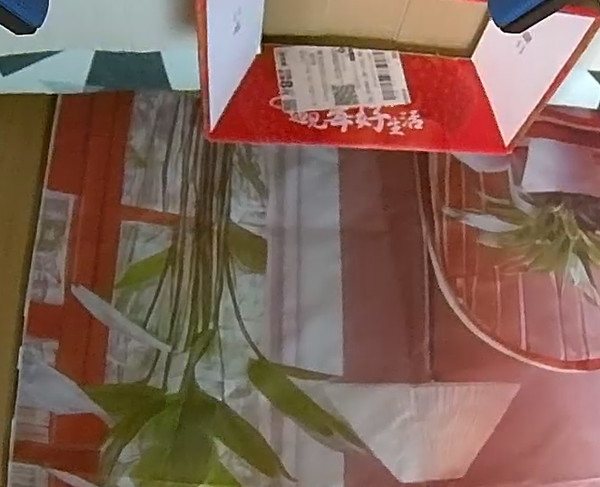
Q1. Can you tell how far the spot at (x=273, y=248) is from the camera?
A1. 857 mm

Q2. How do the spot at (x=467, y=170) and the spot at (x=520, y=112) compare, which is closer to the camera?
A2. the spot at (x=520, y=112)

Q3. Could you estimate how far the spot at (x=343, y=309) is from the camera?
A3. 834 mm

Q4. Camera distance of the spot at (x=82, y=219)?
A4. 837 mm

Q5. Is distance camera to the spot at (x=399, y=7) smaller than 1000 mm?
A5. yes

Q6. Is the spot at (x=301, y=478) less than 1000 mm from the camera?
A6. yes

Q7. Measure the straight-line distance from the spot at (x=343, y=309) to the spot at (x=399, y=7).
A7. 371 mm

